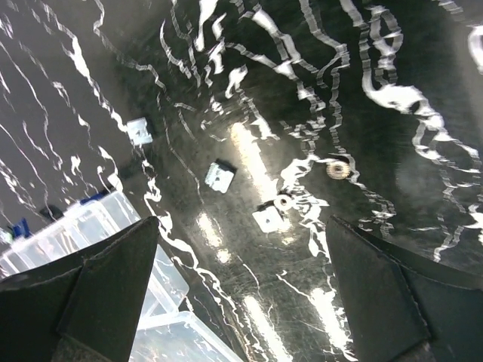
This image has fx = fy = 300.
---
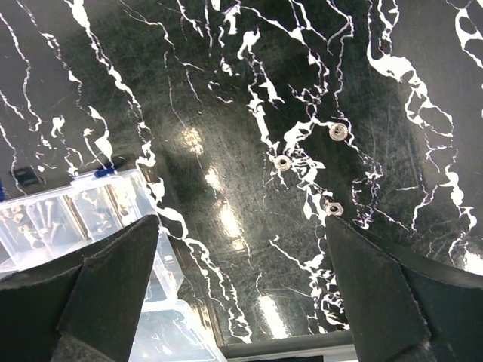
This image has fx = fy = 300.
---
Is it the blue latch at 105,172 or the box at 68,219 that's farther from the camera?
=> The box.
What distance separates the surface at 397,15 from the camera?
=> I'd say 19.4 centimetres.
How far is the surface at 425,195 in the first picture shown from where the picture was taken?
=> About 19.5 centimetres.
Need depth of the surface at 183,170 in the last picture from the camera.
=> I'd estimate 26.4 centimetres.
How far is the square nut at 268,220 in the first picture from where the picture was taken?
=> About 23.5 centimetres.
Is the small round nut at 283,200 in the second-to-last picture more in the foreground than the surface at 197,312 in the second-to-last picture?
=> Yes.
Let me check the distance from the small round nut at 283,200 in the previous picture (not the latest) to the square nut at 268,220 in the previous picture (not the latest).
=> Looks like 1.9 centimetres.
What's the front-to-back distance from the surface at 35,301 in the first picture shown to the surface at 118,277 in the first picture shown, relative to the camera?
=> Just about 4.0 centimetres.
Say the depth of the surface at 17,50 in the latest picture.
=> Estimated at 25.0 centimetres.
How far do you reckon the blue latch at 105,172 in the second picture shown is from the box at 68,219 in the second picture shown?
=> Just about 9.1 centimetres.
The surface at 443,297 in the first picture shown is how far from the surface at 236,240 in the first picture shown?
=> The distance is about 21.0 centimetres.
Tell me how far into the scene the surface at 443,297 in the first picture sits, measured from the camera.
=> It's 6.2 centimetres away.
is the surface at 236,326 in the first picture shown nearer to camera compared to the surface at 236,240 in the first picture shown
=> No.
